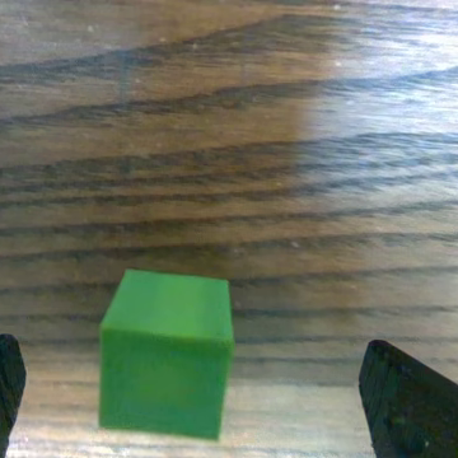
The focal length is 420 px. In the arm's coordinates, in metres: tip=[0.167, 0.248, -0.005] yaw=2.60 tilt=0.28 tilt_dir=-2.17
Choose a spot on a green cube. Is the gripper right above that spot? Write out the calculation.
Green cube: at (164, 353)
Spot straight below the gripper: (193, 356)
Offset right in the picture: about -0.004 m
Offset up in the picture: about 0.010 m
Picture right, in the arm's axes = (cos(yaw), sin(yaw)) = (cos(2.60), sin(2.60)) = (-0.857, 0.516)
Picture up, in the arm's axes = (-sin(yaw), cos(yaw)) = (-0.516, -0.857)
Move = offset right * picture right + offset up * picture up = -0.004 * (-0.857, 0.516) + 0.010 * (-0.516, -0.857) = (-0.002, -0.011) m
New position = tip + move = (0.167, 0.248) + (-0.002, -0.011) = (0.165, 0.237) m
Distance to move = sqrt((-0.002)^2 + (-0.011)^2) = 0.011 m
Lined up (within 0.02 m)? 0.011 < 0.02, so yes
